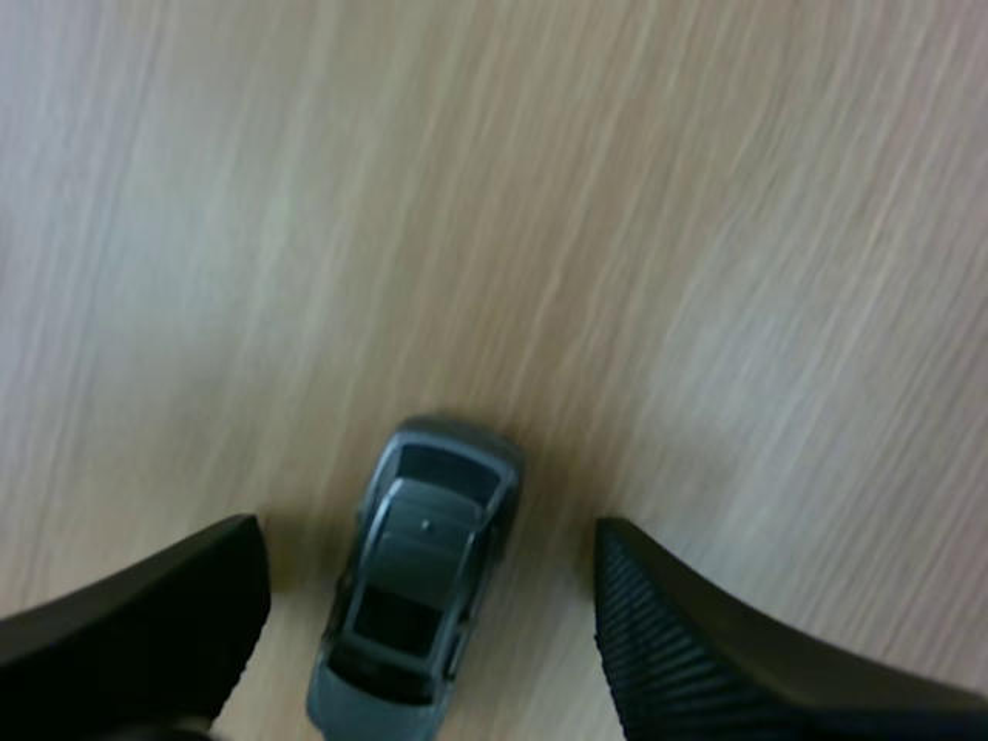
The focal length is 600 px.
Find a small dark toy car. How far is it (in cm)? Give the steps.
Position in the image: (440, 500)
Endpoints: (347, 565), (477, 608)
Apparent size = √((477 − 347)² + (608 − 565)²) = 137 px
True size ≈ 2.3 cm
Depth = focal length × true size ÷ apparent size = 600 × 2.3 ÷ 137 = 10.1 cm
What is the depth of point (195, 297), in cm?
11.1
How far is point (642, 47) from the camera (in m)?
0.10
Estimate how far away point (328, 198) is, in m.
0.11
